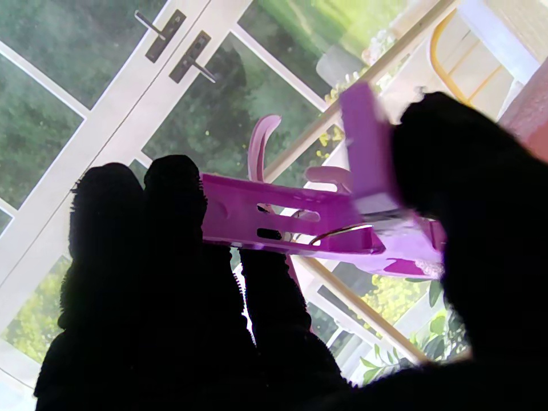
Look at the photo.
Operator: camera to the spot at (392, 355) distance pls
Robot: 58.8 cm
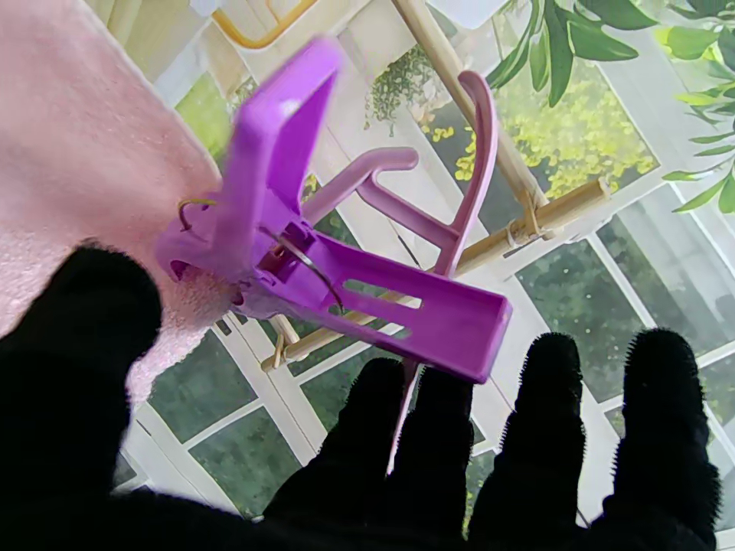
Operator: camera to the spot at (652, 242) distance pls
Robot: 39.7 cm
